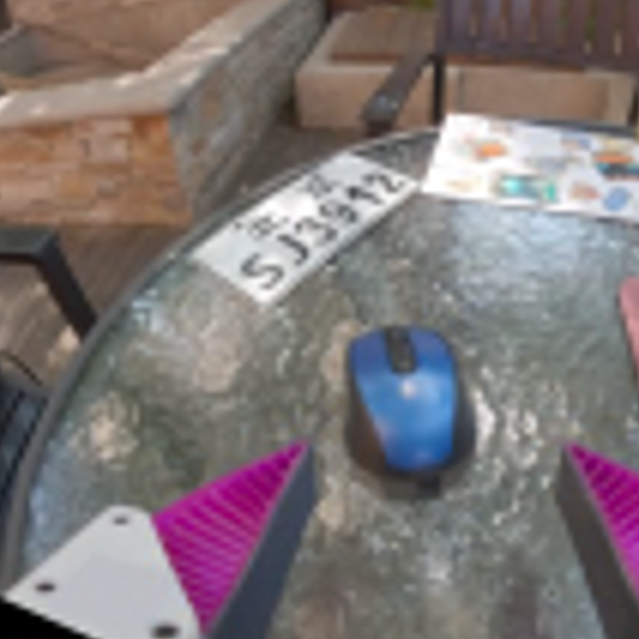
lens-to-surface at (51,99) distance (feet) = 5
the surface at (455,105) distance from lens (feet) = 6
the surface at (322,93) distance from lens (feet) = 6
